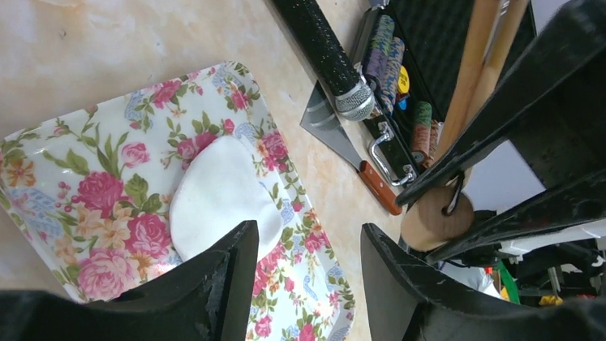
<question>Which way would a fan aimed from the dumpling wrapper at the roller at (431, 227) push the air, right or left as seen by the camera?</question>
<answer>right</answer>
<question>Reading the image from its right edge, does the roller come later than the dumpling wrapper?</question>
<answer>no</answer>
<question>Suppose a half-photo thumbnail must include the part of the white floral tray at (87, 170). Which half, right or left, should it show?</question>
<answer>left</answer>
